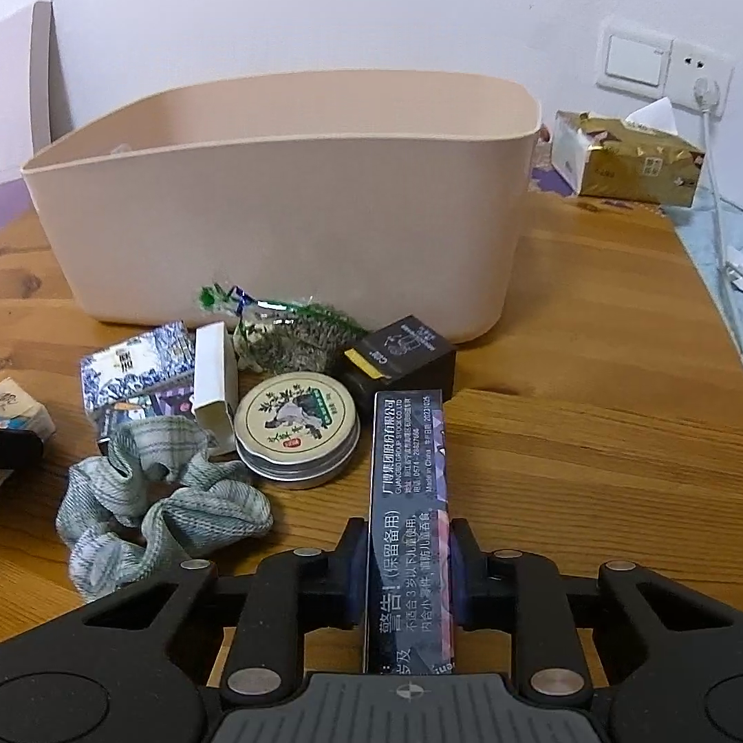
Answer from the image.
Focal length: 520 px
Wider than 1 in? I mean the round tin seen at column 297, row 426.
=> yes
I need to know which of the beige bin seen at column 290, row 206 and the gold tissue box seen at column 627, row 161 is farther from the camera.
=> gold tissue box
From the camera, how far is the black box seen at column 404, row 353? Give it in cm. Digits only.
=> 22.3
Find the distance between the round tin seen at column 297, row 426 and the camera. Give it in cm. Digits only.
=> 20.9
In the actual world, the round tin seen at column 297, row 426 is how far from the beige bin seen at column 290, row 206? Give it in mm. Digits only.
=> 95
